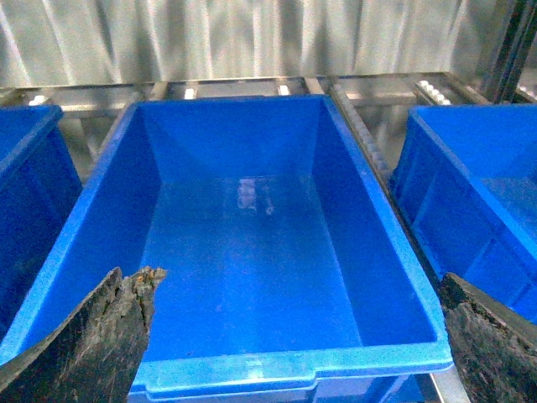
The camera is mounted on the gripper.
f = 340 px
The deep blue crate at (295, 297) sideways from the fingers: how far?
3.1 centimeters to the right.
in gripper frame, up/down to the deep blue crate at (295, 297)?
29.4 centimeters down.
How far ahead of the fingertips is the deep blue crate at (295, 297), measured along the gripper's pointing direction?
28.3 centimeters.
